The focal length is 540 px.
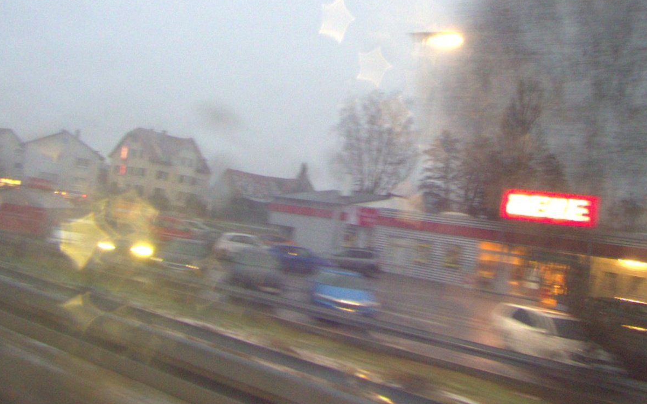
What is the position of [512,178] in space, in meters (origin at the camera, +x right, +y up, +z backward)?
(1.70, 0.20, -4.76)

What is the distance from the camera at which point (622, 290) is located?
4.63m

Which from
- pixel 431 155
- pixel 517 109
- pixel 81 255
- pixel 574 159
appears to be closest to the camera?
pixel 517 109

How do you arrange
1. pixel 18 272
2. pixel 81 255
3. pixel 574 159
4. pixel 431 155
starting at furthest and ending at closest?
pixel 81 255, pixel 18 272, pixel 431 155, pixel 574 159

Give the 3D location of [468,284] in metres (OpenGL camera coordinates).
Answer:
(10.00, -5.43, -36.52)

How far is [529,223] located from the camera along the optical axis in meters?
5.05

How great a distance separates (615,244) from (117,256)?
19.6 meters

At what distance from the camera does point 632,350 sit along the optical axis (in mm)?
4792

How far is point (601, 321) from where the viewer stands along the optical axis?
4.83 meters

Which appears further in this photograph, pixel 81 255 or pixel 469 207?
pixel 81 255

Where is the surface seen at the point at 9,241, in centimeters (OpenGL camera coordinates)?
(-1296, -156, -2295)

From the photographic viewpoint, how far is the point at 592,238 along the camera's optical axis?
4.69 metres

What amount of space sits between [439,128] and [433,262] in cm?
3354

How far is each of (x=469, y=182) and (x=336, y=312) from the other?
11.3 metres

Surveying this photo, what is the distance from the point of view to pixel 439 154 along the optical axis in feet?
18.9

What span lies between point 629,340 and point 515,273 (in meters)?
1.23

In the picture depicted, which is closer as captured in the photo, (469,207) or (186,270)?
(469,207)

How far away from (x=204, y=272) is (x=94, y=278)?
3.89 metres

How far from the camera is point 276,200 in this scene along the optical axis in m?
50.2

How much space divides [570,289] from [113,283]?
55.2 ft

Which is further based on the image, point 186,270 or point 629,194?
point 186,270

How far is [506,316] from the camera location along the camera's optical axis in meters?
15.7

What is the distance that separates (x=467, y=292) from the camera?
1436 inches
